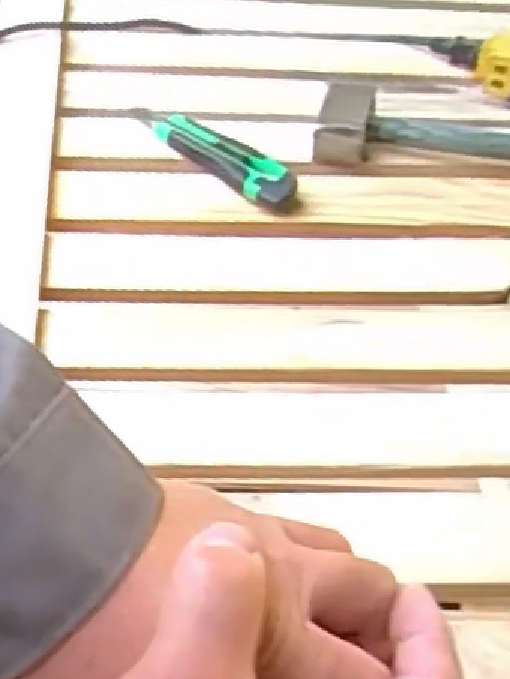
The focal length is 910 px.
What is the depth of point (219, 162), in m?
0.716
